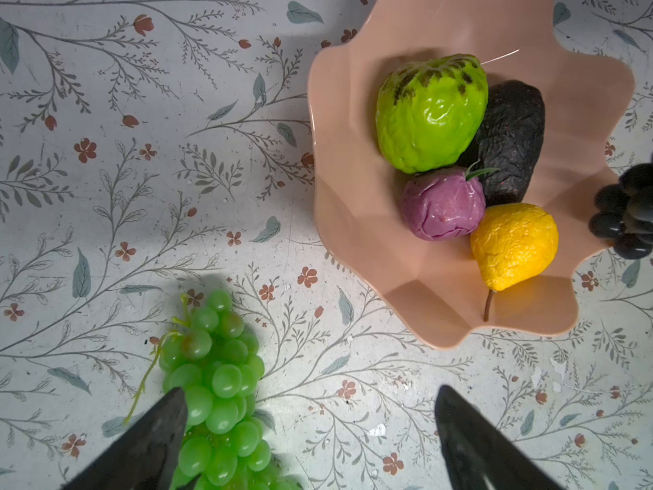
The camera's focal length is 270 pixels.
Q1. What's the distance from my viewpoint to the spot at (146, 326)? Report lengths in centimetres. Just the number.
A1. 20.7

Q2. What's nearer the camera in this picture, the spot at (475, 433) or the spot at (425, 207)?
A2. spot at (475, 433)

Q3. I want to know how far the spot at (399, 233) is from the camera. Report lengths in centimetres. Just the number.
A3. 23.4

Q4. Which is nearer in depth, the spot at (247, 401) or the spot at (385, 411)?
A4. spot at (247, 401)

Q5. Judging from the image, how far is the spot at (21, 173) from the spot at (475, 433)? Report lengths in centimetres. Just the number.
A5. 31.1

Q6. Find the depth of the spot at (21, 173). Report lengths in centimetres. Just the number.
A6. 19.3

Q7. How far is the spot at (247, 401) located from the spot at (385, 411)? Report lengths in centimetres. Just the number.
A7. 12.3

